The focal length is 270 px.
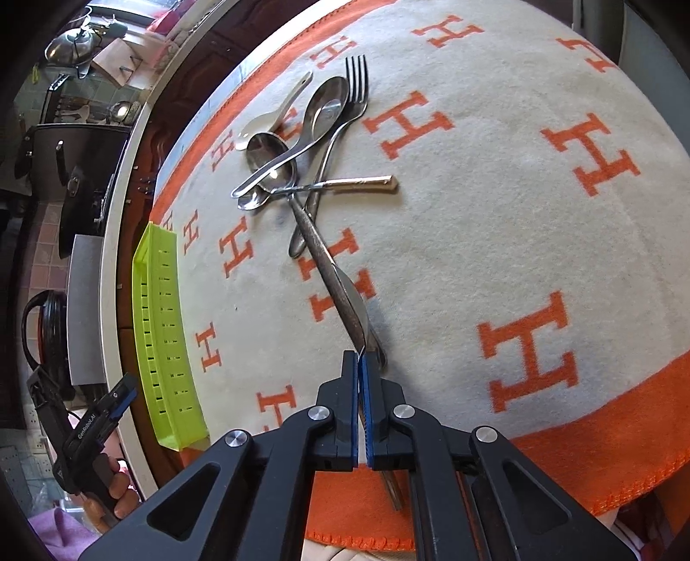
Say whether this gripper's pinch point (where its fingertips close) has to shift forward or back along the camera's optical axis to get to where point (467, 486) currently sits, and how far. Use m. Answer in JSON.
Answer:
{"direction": "back", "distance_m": 0.073}

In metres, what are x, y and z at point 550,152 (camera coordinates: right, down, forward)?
(0.101, -0.075, 0.095)

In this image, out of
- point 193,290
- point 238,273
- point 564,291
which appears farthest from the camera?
point 193,290

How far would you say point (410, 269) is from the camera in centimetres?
13.5

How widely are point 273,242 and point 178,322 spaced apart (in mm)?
195

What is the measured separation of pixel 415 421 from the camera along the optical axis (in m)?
0.073

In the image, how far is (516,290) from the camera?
10.7 cm

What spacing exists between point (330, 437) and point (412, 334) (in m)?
0.076

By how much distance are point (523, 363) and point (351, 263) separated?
0.354 ft

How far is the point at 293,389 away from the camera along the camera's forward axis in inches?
6.88

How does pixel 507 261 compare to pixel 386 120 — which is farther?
pixel 386 120

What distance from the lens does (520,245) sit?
10.6cm

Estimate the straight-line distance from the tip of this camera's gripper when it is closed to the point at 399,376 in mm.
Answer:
23

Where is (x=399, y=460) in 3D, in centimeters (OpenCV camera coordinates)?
(1.2, 4.7, 6.4)

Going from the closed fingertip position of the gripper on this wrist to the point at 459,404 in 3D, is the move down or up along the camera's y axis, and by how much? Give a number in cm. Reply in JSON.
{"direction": "down", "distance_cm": 1.8}

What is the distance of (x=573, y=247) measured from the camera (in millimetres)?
92

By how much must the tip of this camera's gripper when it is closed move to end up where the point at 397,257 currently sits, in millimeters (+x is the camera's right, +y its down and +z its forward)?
(20, -57, 10)

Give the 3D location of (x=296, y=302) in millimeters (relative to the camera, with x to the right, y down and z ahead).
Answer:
(-41, 4, 175)

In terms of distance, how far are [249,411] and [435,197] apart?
217 millimetres

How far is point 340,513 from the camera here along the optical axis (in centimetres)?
14.8

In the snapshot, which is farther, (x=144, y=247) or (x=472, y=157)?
(x=144, y=247)

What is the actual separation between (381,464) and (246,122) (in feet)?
1.066

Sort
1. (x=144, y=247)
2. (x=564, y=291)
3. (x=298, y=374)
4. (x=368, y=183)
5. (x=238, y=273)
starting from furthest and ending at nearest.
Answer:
(x=144, y=247) > (x=238, y=273) > (x=298, y=374) > (x=368, y=183) > (x=564, y=291)

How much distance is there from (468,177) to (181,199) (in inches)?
14.94

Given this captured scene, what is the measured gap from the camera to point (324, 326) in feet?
0.533

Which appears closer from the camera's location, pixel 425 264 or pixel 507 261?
pixel 507 261

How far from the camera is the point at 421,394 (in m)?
0.129
